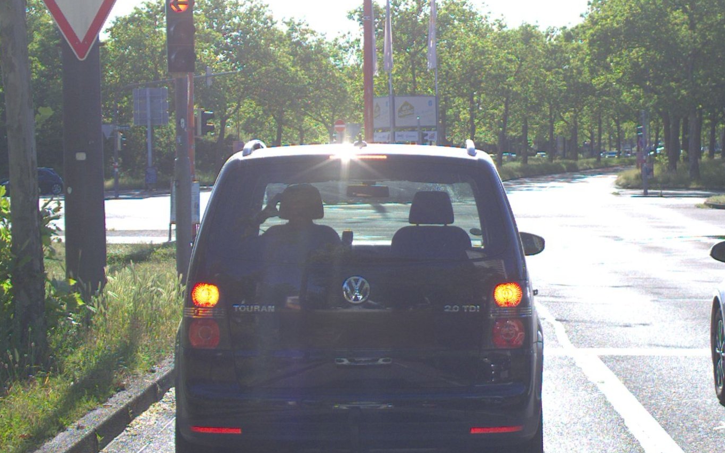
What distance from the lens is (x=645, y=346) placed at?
1550cm

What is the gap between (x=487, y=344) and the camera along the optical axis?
805 centimetres

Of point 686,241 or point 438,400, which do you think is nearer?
point 438,400

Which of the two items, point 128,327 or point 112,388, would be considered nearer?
point 112,388

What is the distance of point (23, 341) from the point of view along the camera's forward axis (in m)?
11.9

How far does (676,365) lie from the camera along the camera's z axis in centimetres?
1412

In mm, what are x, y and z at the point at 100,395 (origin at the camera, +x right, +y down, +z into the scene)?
(-1574, 1006, 11051)

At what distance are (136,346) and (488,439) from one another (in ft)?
18.6

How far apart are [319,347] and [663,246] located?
27859 millimetres

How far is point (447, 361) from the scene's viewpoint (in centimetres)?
799

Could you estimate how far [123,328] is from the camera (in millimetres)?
13865

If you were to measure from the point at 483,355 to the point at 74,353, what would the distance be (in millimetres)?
4966

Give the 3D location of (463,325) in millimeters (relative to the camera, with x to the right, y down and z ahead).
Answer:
(441, 430, 8007)

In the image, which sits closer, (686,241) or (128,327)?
(128,327)

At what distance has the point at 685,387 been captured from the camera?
41.6 feet

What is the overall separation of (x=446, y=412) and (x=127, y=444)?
2.74 m

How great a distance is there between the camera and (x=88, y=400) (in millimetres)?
10549

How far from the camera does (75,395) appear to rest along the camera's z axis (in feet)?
34.9

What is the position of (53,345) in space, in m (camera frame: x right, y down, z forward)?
(-2.08, 0.79, 12.37)

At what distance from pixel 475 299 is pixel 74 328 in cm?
506

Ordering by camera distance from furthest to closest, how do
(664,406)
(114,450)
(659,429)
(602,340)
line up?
(602,340) → (664,406) → (659,429) → (114,450)

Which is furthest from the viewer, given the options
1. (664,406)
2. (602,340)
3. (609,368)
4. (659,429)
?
(602,340)

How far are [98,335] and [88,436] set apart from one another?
4.36 meters
